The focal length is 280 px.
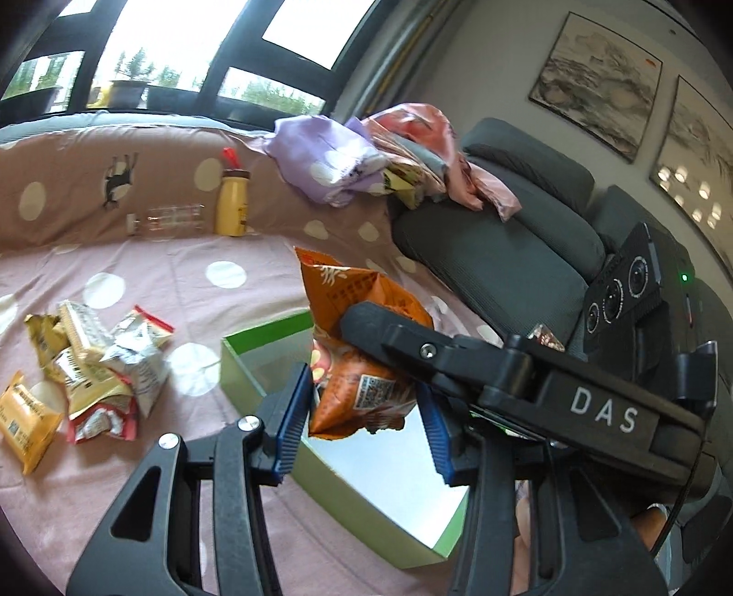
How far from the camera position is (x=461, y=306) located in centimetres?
76.5

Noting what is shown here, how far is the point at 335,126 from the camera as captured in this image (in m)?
0.70

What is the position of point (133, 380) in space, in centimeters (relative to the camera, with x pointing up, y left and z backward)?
(-7.0, 20.4, -17.3)

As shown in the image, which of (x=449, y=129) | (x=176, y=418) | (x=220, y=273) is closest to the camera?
(x=176, y=418)

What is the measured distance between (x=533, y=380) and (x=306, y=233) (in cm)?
65.6

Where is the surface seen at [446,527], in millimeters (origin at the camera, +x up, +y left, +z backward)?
(-242, -85, -219)

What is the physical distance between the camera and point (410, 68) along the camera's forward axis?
39.97 inches

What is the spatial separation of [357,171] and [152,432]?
24.57 inches

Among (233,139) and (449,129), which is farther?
(449,129)

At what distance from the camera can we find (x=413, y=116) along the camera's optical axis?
0.73m

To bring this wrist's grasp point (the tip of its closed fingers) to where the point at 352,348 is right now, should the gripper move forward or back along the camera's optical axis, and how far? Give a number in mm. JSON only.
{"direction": "back", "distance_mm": 21}

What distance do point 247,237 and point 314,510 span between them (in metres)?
0.49

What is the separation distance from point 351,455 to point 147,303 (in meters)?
0.31

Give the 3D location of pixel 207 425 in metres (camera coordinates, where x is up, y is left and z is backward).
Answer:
(-0.118, 0.151, -0.216)

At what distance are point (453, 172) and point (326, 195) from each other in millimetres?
422

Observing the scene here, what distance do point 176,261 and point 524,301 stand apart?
83.2 cm

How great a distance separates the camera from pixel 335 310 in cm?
11.3

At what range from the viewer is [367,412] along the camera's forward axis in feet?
0.34

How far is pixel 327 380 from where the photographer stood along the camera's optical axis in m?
0.11

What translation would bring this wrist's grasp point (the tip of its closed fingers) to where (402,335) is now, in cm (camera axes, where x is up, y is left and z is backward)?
(2.3, -1.1, 4.0)

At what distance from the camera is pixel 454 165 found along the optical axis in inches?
29.78

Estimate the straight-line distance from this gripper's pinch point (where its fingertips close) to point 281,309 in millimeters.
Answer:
297

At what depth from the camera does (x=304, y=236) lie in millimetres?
644

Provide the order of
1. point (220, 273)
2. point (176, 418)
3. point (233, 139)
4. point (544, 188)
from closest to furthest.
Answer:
point (176, 418) → point (220, 273) → point (233, 139) → point (544, 188)

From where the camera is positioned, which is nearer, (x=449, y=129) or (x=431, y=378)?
(x=431, y=378)

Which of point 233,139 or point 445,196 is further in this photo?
point 445,196

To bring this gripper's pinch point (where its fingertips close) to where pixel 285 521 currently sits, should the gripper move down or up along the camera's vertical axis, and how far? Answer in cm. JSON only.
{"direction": "down", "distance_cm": 15.1}
